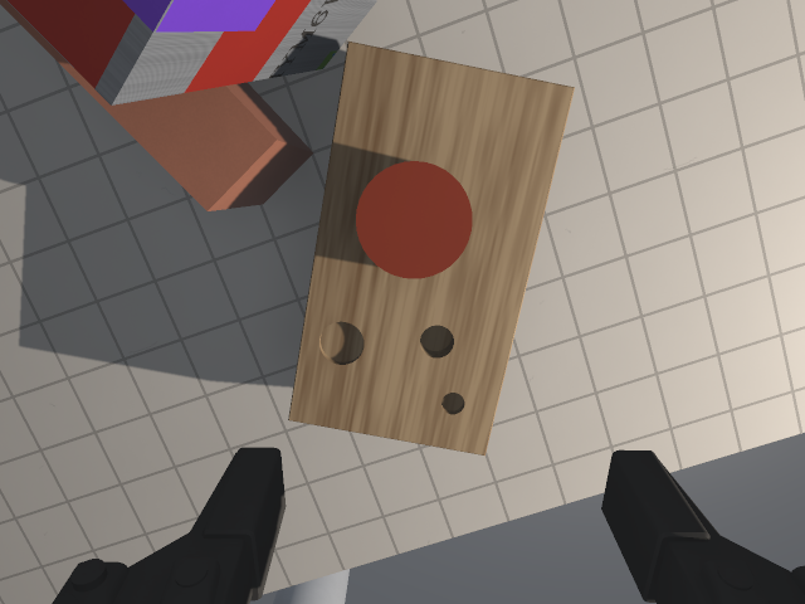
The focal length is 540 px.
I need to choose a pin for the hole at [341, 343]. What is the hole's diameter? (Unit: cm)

1.9

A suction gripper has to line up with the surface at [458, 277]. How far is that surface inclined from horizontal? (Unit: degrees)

0

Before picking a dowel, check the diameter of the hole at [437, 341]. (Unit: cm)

1.4

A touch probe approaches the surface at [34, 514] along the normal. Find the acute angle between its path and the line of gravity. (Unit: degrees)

0

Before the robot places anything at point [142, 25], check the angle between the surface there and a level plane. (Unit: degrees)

21

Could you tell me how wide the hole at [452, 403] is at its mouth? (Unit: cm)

1.0

